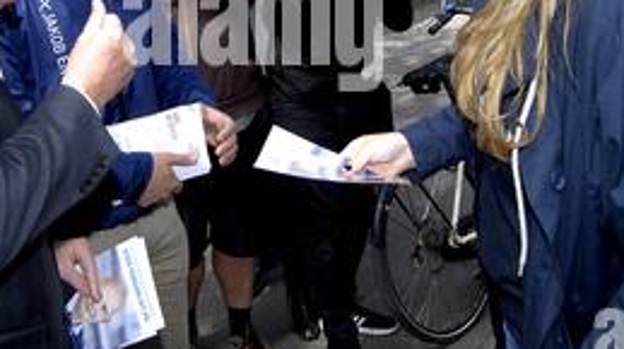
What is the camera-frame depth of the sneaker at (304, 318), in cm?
383.6
